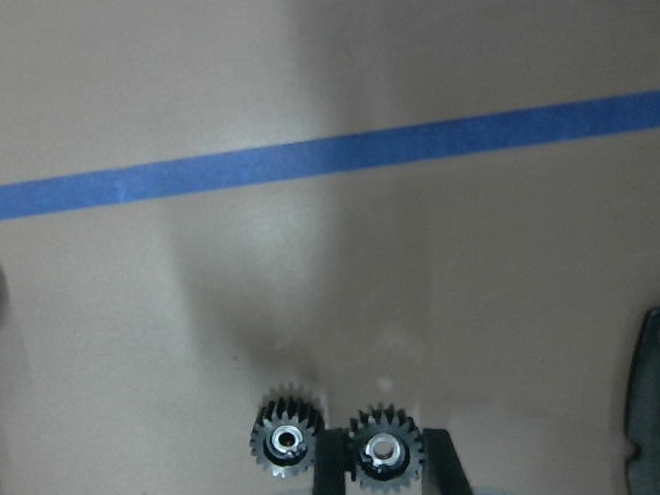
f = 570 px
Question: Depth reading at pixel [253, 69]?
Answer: 6.2 inches

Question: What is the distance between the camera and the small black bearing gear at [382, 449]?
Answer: 5.9 inches

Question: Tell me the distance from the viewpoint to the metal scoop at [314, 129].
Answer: The camera can't see the metal scoop from here.

